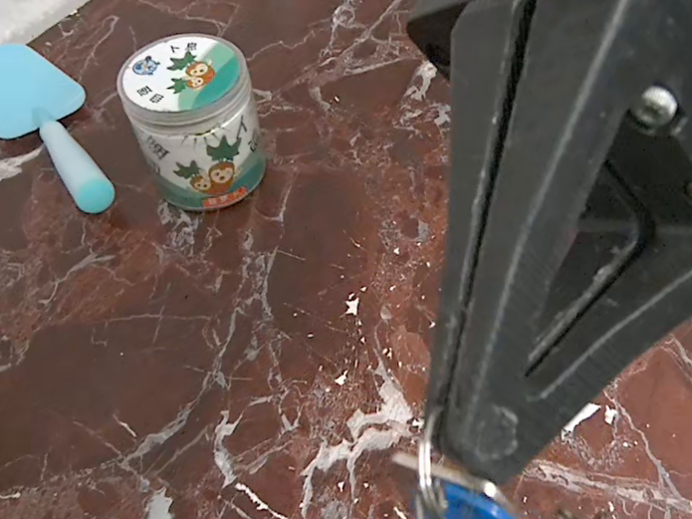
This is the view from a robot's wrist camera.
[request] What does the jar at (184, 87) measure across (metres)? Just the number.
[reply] 0.08
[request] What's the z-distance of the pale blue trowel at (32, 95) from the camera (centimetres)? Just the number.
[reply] 54
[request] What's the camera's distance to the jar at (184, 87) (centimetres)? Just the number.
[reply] 44
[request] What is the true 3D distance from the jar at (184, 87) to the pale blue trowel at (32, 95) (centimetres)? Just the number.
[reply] 19
